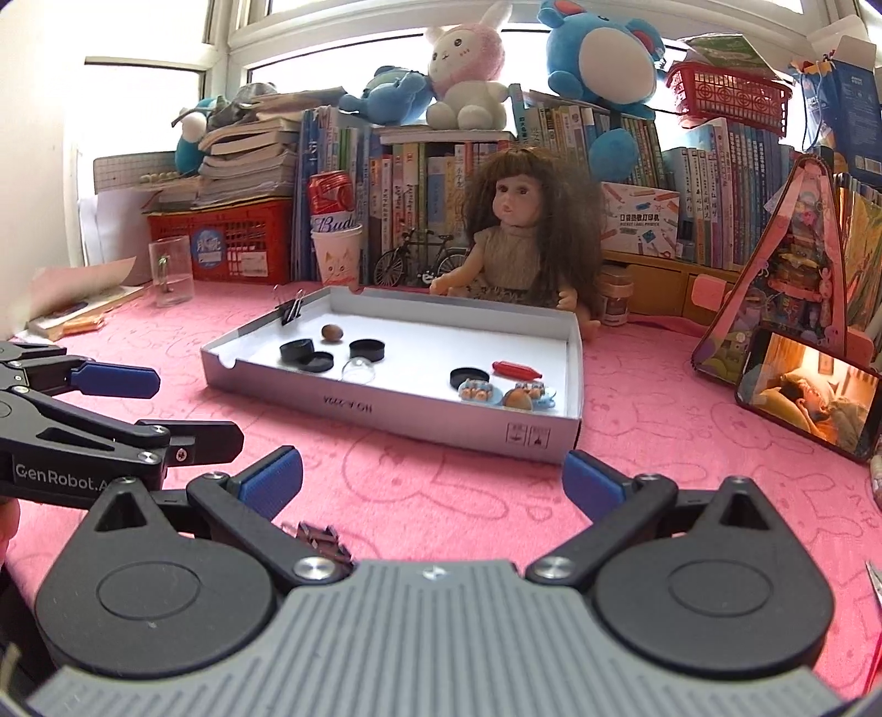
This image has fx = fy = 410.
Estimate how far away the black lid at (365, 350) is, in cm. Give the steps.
Real span ≈ 3.3 cm
Opposite edges: (350, 350), (384, 350)
Span in the image = 384 - 350 = 34 px
Depth = focal length × real span / span in the image = 410 × 3.3 / 34 = 39.8 cm
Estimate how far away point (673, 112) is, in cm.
54.1
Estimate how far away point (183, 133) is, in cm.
62.8
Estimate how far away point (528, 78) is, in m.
0.61
